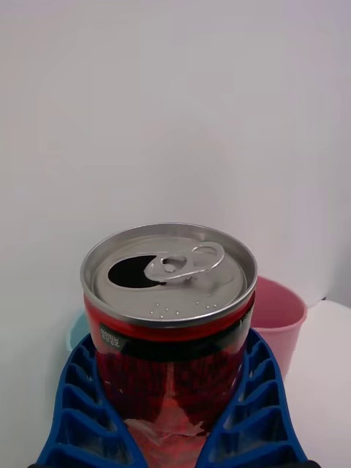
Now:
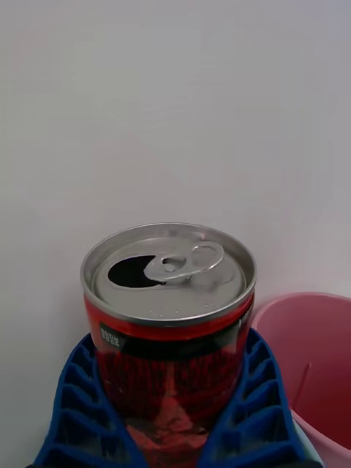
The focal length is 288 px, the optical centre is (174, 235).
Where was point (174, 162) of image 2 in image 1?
[150, 176]
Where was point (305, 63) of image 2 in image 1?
[217, 137]
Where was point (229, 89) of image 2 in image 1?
[177, 146]
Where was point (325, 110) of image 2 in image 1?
[232, 161]
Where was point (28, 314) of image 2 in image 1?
[78, 237]
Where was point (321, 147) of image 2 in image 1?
[232, 180]
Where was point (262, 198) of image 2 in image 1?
[198, 203]
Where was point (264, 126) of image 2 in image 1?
[196, 165]
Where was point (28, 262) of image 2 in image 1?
[83, 210]
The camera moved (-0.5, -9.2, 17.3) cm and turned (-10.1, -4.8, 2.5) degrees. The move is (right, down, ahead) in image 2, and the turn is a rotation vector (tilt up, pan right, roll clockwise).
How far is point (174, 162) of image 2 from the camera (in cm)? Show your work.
Same point in image 1: (150, 176)
Lens distortion: small
Corrected for the turn = (150, 176) rotated by (10.1, 4.8, -2.5) degrees = (170, 122)
Disparity in y = 122 - 162 = -40 px
Pixels from centre = 122 - 235 = -113 px
Depth = (focal length × move down - pixels from centre × move ahead) / disparity = (288 × (-9.2) - (-113) × 17.3) / (-40) = (-2649.6 - (-1954.9)) / (-40) = -694.7 / (-40) = 17.4 cm
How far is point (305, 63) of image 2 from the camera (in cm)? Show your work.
Same point in image 1: (217, 137)
Lens distortion: small
Corrected for the turn = (217, 137) rotated by (10.1, 4.8, -2.5) degrees = (241, 71)
Disparity in x = 241 - 305 = -64 px
Pixels from centre = 241 - 174 = 67 px
Depth = (focal length × move right - pixels from centre × move ahead) / disparity = (288 × (-0.5) - 67 × 17.3) / (-64) = (-144 - 1159.1) / (-64) = -1303.1 / (-64) = 20.4 cm
